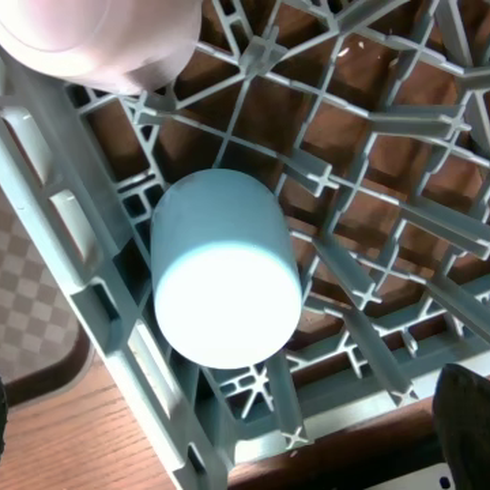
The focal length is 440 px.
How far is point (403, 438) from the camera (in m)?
0.315
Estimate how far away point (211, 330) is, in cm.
17.1
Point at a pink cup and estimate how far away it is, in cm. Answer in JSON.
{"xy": [91, 33], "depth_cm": 14.4}
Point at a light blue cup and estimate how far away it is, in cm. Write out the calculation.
Position in the image: (225, 270)
Opposite edges: (153, 280), (294, 257)
Apparent size = √((294 − 153)² + (280 − 257)²) = 143 px
Physical size ≈ 5.6 cm
Depth = focal length × physical size ÷ apparent size = 440 × 5.6 ÷ 143 = 17.2 cm
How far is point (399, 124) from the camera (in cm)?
20.5
